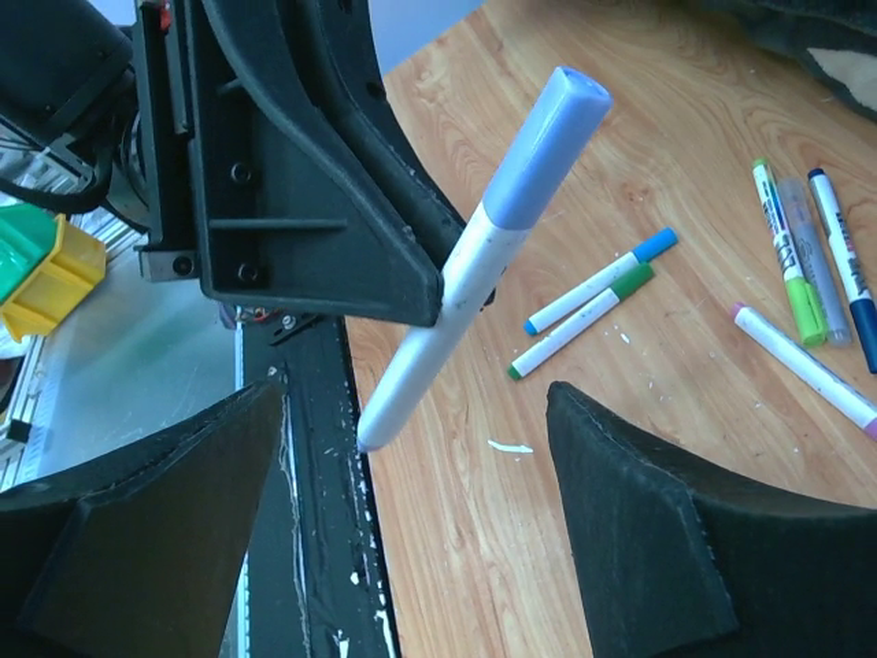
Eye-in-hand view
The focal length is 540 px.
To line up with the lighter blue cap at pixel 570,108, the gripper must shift right.
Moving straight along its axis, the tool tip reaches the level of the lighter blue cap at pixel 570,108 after 0.008 m.
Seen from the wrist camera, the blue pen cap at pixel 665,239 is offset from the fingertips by 0.167 m to the right.
